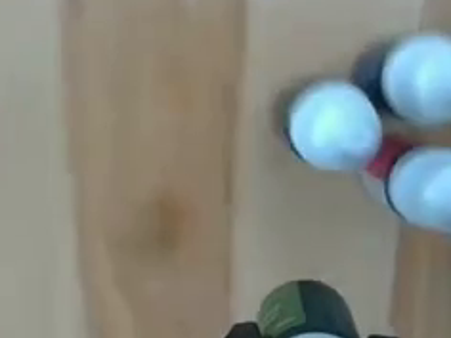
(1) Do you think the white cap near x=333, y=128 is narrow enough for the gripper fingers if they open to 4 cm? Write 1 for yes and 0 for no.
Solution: 1
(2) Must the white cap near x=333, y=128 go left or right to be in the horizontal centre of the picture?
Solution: left
